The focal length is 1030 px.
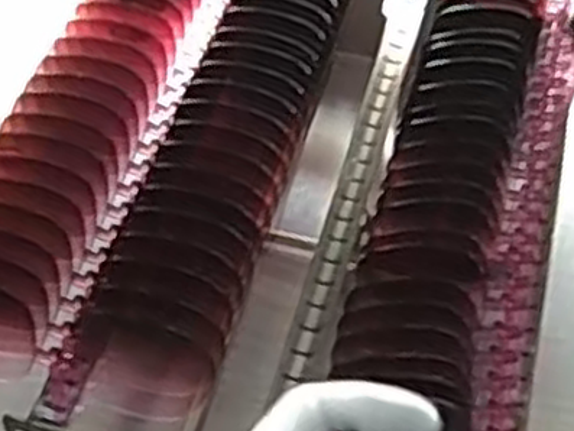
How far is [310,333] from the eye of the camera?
1.402 feet

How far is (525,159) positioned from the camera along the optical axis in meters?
0.459

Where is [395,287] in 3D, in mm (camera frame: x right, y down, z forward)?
(43, 28, 405)

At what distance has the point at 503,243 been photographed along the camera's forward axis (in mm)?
429

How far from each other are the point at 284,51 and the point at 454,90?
0.083 m

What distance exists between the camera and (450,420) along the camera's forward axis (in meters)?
0.353

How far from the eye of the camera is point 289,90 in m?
0.461

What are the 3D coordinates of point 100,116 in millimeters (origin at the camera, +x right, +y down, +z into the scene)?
(-80, -42, 445)

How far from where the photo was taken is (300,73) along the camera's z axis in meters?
0.468

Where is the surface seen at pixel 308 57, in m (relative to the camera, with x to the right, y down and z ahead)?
(0.010, -0.073, 0.473)

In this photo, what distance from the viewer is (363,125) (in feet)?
1.658

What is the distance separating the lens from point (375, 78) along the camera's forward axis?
20.81 inches

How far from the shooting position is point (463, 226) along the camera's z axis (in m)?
0.423
